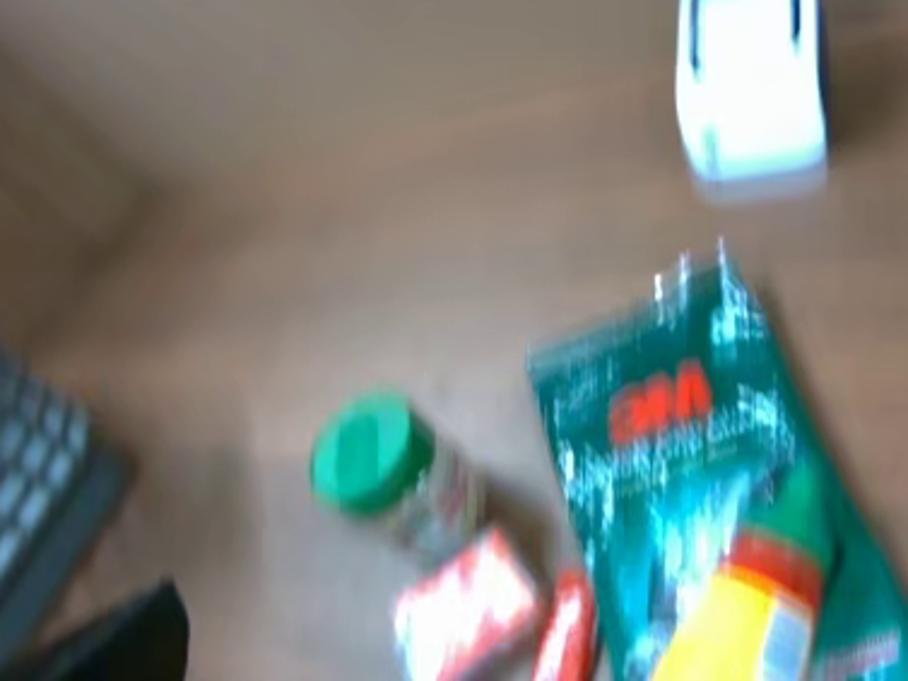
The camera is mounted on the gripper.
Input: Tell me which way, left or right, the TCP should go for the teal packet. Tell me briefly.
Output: Right for the teal packet.
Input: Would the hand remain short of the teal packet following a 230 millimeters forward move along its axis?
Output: yes
